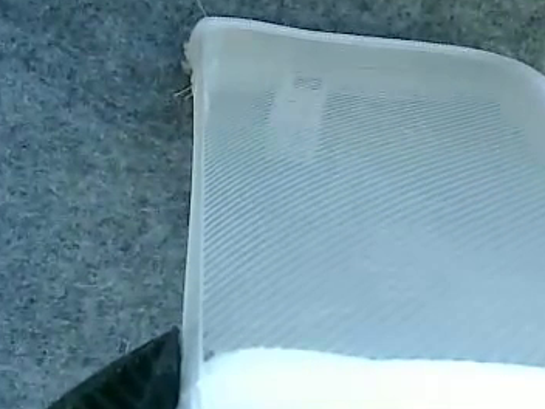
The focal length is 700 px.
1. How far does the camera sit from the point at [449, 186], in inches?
9.9 inches
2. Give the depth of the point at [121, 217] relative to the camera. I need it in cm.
26.2 centimeters
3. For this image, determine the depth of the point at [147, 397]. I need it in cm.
11.4 centimeters
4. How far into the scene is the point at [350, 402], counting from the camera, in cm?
11.0 centimeters
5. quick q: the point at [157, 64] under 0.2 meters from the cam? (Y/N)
N
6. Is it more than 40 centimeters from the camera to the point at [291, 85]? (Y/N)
N
